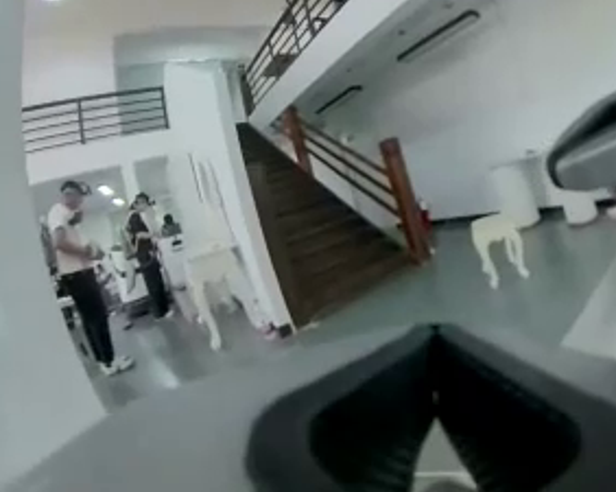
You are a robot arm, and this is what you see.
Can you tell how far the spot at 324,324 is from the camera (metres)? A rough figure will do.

around 2.60 m

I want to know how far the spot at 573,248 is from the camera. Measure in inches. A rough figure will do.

around 79 in

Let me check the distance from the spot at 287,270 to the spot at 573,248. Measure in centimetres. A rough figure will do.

around 223 cm

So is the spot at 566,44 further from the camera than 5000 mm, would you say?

no

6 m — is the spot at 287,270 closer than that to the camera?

yes

